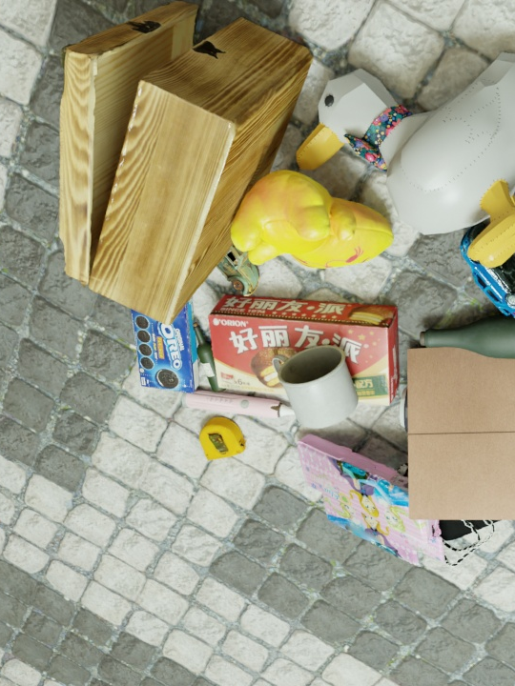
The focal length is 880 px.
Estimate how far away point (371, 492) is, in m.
1.153
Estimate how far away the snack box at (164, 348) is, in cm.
119.9
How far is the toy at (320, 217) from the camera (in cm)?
97.5
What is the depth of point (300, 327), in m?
1.088
